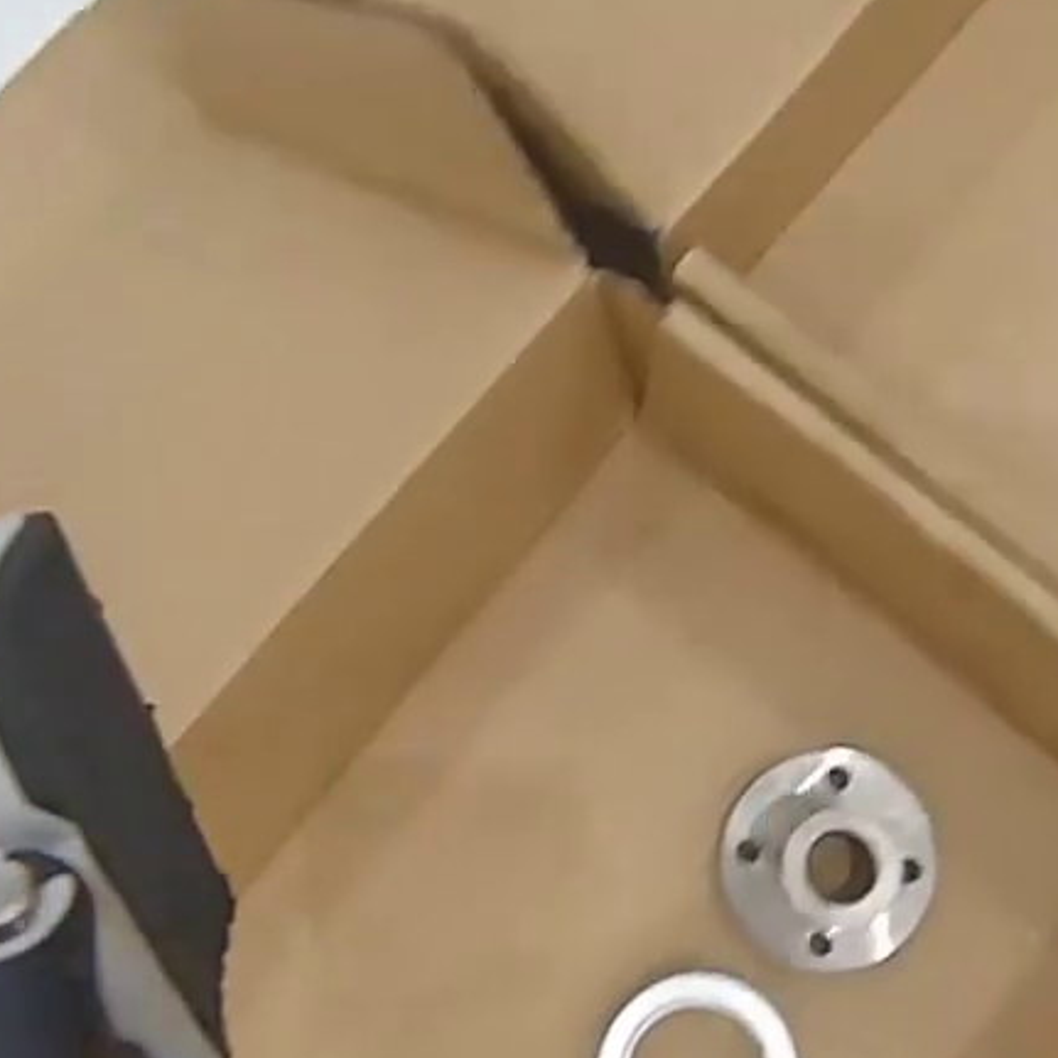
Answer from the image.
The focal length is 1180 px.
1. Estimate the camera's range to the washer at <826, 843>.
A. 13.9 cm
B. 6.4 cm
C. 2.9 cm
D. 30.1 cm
D. 30.1 cm
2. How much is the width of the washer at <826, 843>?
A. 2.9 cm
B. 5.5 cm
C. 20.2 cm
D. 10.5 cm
B. 5.5 cm
